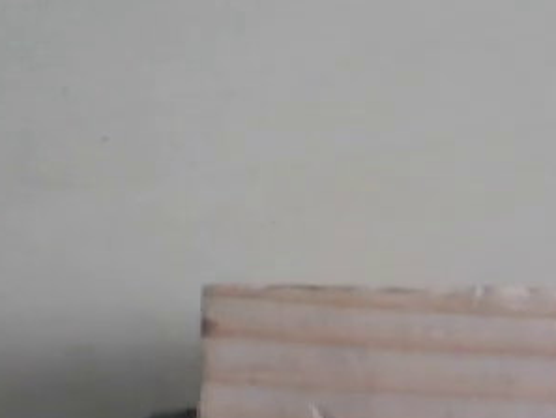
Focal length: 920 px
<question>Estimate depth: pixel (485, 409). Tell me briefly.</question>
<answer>107 mm from the camera.</answer>
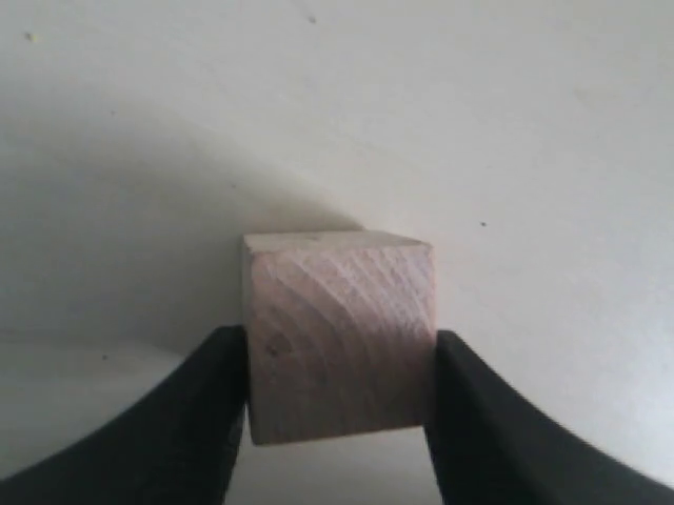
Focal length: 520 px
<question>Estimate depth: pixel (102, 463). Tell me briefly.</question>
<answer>66 mm from the camera.</answer>
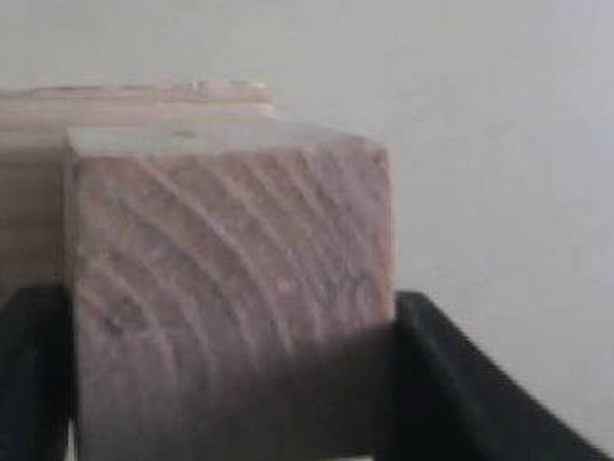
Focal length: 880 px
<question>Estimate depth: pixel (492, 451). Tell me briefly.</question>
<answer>84 mm from the camera.</answer>
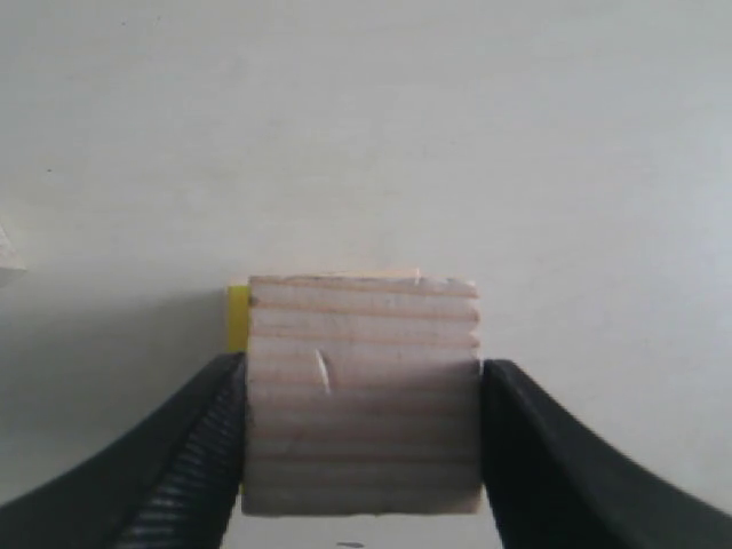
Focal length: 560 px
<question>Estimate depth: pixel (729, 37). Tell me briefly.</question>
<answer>352 mm from the camera.</answer>
